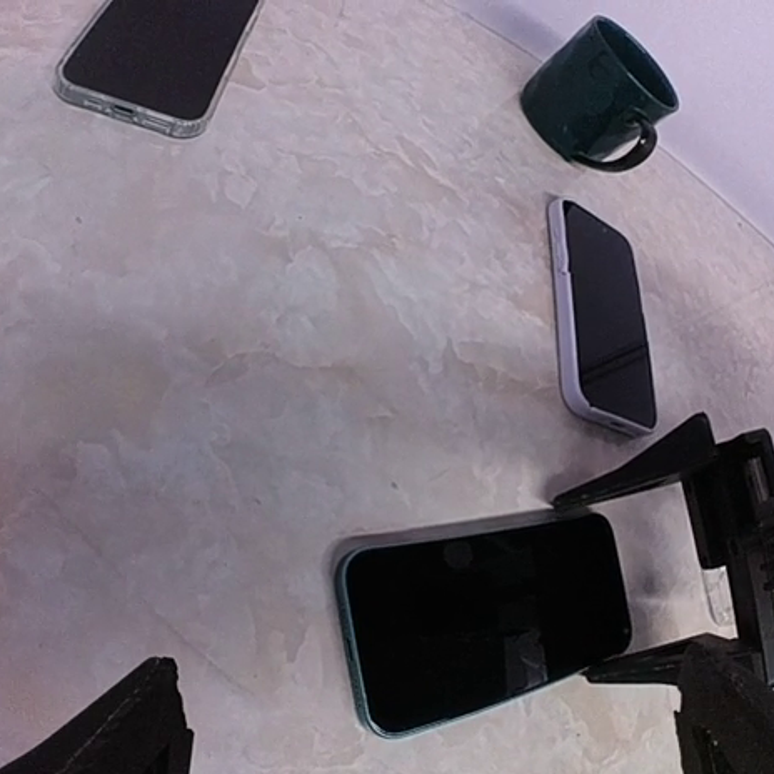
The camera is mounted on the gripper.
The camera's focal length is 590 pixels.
Question: Can you see if the green cup is left of the fingertips?
Answer: No.

Question: Identify whether the end effector should move up or down in the wrist image to point at the green cup.
Answer: Per the wrist feed, pointing the jaws at the green cup needs a move up.

Question: Distance from the jaw tips to the green cup along the approach axis?
Answer: Depth-wise, along the approach, the green cup lies in front of the fingers by 337 millimetres.

Question: lateral offset of the phone near 601,334 from the gripper fingers?
Answer: The lateral move that lines the hand up with the phone near 601,334 is 101 millimetres right.

